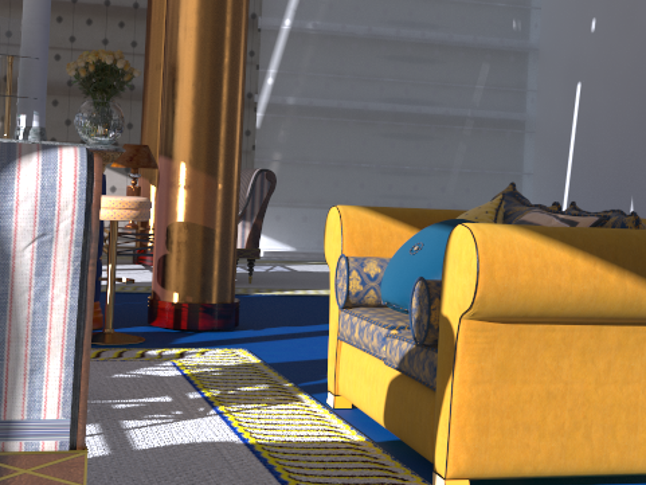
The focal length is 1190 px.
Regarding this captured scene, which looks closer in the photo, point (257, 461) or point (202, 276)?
point (257, 461)

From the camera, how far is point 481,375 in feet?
11.7

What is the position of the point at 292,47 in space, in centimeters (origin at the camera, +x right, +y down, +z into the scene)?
(-35, -221, 1341)

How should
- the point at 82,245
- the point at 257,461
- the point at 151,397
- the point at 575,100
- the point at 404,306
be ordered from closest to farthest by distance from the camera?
the point at 82,245
the point at 257,461
the point at 404,306
the point at 151,397
the point at 575,100

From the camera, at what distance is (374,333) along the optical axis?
4366 mm

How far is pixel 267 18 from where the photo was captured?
1331 centimetres

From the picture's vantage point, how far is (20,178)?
2487 mm

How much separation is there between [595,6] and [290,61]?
345 centimetres

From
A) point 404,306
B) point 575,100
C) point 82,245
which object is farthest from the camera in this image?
point 575,100

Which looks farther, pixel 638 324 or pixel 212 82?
pixel 212 82

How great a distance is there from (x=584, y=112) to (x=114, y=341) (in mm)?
8010

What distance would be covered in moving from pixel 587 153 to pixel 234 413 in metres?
9.05

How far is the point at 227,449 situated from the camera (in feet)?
13.5

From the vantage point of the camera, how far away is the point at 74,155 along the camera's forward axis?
2.54 m

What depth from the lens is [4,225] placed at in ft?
8.19

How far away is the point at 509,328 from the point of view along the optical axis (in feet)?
11.7

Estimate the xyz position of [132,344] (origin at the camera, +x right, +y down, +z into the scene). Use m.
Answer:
(-1.02, 0.54, 6.48)

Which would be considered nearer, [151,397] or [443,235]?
[443,235]

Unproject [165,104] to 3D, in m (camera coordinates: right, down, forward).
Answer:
(-0.93, -0.82, 7.09)

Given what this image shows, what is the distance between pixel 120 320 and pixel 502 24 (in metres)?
8.05

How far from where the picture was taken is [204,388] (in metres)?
5.21

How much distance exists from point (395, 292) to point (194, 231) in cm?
295

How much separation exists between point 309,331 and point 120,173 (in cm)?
631
